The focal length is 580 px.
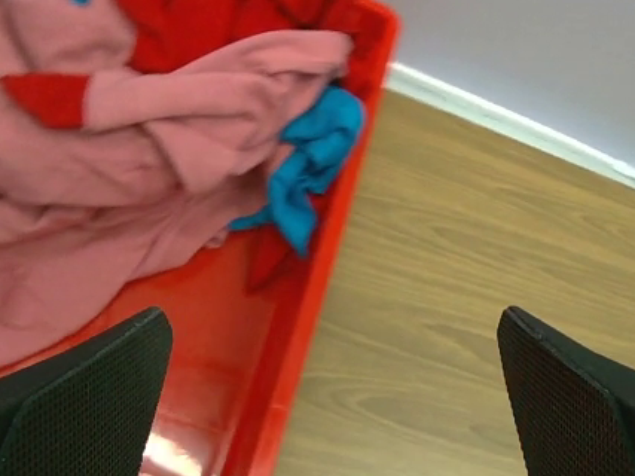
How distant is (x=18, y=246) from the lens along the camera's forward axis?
37.1 cm

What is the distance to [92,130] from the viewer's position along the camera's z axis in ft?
1.062

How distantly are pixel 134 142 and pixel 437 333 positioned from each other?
0.280 meters

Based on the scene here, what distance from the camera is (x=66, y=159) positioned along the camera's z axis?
33.4 cm

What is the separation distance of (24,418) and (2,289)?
12.73 inches

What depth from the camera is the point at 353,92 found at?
453mm

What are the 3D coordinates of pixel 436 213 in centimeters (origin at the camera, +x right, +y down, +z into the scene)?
(11.0, -2.2, 53.0)

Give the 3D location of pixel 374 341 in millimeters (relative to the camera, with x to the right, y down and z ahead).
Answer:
(45, 82, 460)

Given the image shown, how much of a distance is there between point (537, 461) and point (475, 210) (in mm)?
446

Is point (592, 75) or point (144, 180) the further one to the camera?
point (592, 75)

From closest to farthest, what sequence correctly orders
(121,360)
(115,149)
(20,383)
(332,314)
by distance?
(20,383)
(121,360)
(115,149)
(332,314)

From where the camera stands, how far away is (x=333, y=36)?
413 mm

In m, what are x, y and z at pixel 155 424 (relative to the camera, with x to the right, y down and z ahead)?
(-0.107, 0.124, 0.389)

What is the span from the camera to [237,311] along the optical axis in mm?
437

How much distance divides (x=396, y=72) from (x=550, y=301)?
27.3 centimetres

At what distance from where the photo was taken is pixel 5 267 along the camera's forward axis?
372 mm

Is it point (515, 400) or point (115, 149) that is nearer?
point (515, 400)

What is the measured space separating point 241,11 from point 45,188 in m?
0.174

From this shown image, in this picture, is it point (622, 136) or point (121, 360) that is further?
point (622, 136)

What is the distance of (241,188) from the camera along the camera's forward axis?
1.486 ft

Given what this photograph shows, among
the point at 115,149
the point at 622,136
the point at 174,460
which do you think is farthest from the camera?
the point at 622,136

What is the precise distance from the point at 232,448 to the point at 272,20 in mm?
294

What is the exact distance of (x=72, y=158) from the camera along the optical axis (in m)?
0.335
